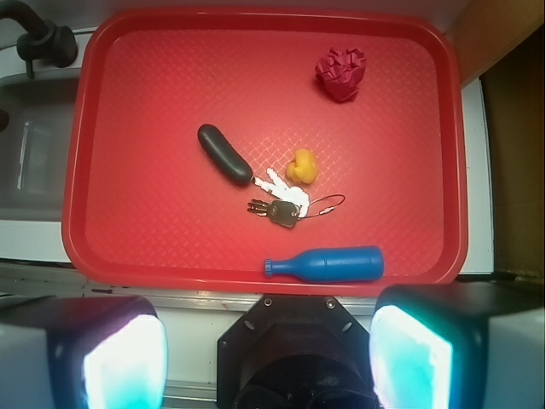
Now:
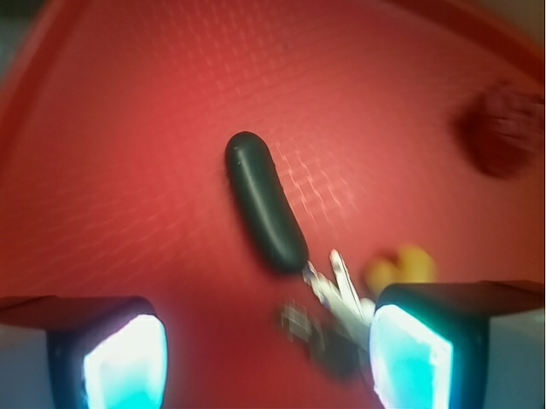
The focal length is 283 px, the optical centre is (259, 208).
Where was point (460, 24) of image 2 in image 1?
[294, 25]
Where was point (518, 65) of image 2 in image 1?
[341, 31]
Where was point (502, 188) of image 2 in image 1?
[348, 106]
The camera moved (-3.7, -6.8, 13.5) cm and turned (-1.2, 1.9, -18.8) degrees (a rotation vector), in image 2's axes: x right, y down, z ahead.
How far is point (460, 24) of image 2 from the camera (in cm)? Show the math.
Same point in image 1: (294, 25)
Lens distortion: too large to triangulate
Estimated depth ≈ 16.6 cm
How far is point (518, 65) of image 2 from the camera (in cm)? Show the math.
Same point in image 1: (341, 31)
Lens distortion: too large to triangulate
Estimated depth ≈ 17.1 cm
